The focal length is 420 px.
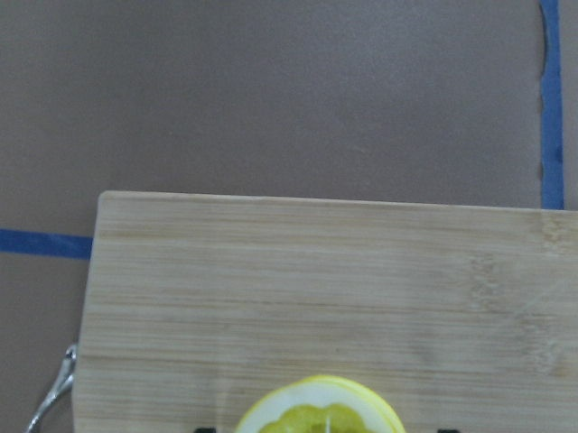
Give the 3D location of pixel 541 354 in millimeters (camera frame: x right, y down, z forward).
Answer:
(96, 53, 159)

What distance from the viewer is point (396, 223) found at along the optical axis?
0.168m

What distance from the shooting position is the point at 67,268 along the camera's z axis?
0.599ft

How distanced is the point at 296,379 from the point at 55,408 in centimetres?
10.0

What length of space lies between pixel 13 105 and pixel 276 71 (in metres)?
0.126

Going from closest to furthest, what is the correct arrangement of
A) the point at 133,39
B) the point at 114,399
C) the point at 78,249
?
the point at 114,399
the point at 78,249
the point at 133,39

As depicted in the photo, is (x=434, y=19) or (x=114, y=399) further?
(x=434, y=19)

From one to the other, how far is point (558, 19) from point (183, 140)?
194 millimetres

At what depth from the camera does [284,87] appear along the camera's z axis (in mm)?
200

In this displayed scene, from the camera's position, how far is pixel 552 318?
0.527ft

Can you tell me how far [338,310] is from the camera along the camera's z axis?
162 millimetres

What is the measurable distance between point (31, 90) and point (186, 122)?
77 millimetres

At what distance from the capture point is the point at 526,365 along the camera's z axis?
0.519ft

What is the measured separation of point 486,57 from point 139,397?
215 mm

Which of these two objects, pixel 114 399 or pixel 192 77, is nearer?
pixel 114 399

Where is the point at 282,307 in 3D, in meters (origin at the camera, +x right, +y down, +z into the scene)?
(-0.003, 0.036, 0.162)

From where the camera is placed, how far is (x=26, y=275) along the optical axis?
0.182 meters

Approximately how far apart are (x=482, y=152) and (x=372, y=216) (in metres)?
0.068

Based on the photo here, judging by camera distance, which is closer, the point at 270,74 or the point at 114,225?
the point at 114,225

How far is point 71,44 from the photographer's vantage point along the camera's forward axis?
0.670 feet

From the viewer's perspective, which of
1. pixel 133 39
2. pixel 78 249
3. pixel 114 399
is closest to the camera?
pixel 114 399

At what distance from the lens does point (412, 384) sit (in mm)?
157

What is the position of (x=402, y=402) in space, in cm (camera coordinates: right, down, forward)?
(4.2, 7.0, 15.6)
